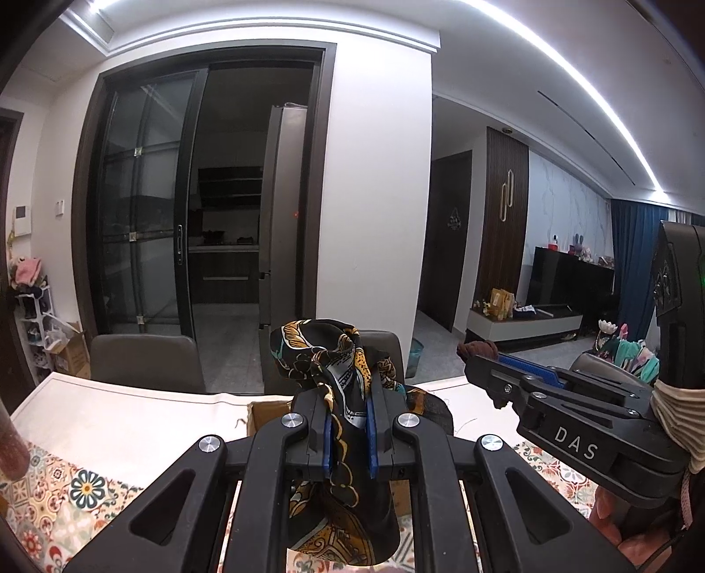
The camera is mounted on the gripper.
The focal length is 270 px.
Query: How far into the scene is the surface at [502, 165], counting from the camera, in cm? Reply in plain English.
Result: The camera is separated from the surface at [502, 165] by 222.3 cm.
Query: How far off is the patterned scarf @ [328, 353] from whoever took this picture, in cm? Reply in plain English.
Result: The depth of the patterned scarf @ [328, 353] is 11.4 cm.
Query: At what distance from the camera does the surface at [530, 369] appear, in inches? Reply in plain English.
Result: Looking through the camera, the surface at [530, 369] is about 5.4 in away.
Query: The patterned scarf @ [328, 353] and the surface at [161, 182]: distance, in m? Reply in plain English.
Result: A straight line from the patterned scarf @ [328, 353] to the surface at [161, 182] would be 1.588 m long.
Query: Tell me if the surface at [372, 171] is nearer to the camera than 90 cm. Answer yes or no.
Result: no
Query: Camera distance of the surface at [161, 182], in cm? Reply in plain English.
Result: The surface at [161, 182] appears at a camera distance of 112.4 cm.
